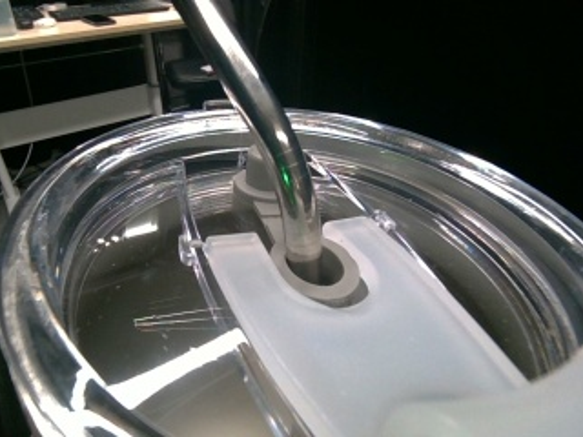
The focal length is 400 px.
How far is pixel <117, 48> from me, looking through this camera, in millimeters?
about 1712 millimeters
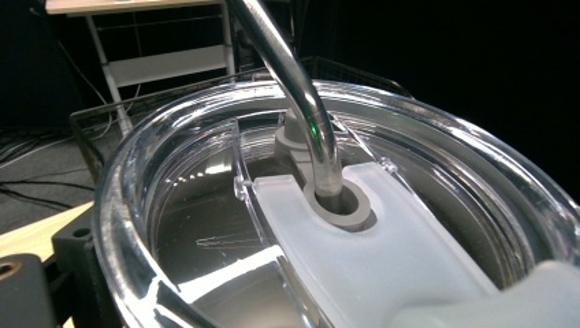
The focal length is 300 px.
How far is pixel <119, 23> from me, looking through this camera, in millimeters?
about 1632 millimeters
